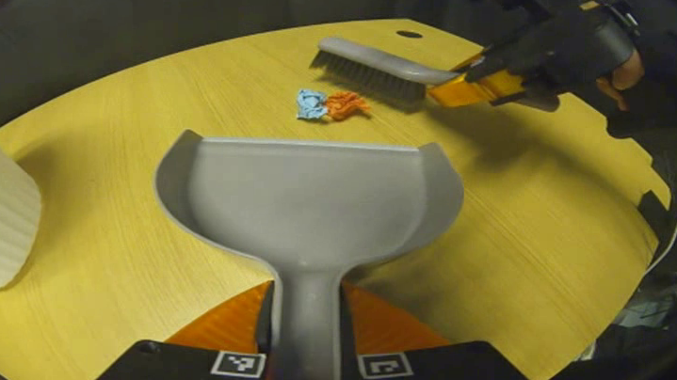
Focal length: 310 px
[request] How far away from the viewer does the spot at pixel (x=355, y=368) sit in cm?
[reply] 7.0
[request] The spot at pixel (x=179, y=340) or the spot at pixel (x=257, y=319): which one is farther away from the camera?
[reply] spot at pixel (x=257, y=319)
[request] Please tell me the depth of the spot at pixel (x=246, y=360) as seen from the camera. (Unit: cm)
[reply] 6.9
[request] Estimate how far from the lens the spot at pixel (x=424, y=366) is. (Unit: cm)
[reply] 6.8
